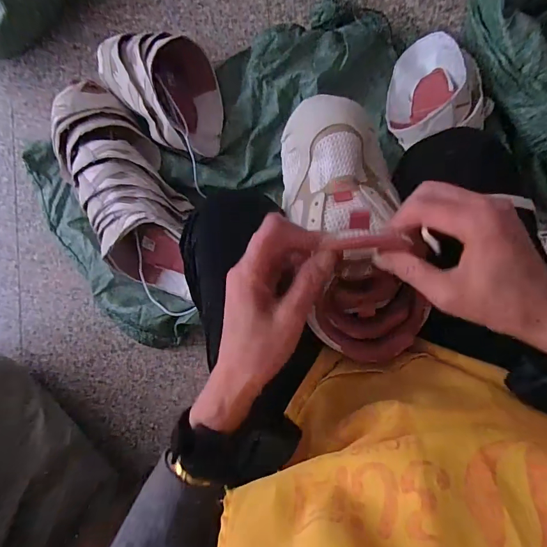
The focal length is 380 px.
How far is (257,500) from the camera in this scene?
241 millimetres

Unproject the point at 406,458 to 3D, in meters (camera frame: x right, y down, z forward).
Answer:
(0.077, 0.107, 0.222)

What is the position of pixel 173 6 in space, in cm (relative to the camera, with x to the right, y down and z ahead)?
(-20.5, -54.8, 78.7)

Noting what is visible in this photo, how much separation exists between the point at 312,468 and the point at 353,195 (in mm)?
219

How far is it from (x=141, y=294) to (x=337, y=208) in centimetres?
51.0

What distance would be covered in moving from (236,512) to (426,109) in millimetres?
694

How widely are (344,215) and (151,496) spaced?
0.852 feet

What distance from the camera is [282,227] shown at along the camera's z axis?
10.57 inches

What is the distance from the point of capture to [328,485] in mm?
233

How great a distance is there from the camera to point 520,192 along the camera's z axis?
2.348ft

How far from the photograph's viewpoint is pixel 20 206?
80.2 centimetres

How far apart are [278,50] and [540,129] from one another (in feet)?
1.545

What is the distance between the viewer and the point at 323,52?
699mm

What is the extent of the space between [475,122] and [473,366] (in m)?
0.472

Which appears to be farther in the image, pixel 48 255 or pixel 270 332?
pixel 48 255

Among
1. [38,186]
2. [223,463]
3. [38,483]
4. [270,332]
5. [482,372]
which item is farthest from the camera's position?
[38,186]

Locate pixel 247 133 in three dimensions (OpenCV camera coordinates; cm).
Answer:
(-5.0, -27.0, 74.1)

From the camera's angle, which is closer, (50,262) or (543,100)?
(543,100)

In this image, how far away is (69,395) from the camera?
2.560 ft

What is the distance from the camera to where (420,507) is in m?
0.200

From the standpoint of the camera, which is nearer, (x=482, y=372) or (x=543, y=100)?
(x=482, y=372)

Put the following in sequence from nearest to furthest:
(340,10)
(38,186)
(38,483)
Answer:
1. (38,483)
2. (340,10)
3. (38,186)

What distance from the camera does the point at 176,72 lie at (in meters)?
0.697
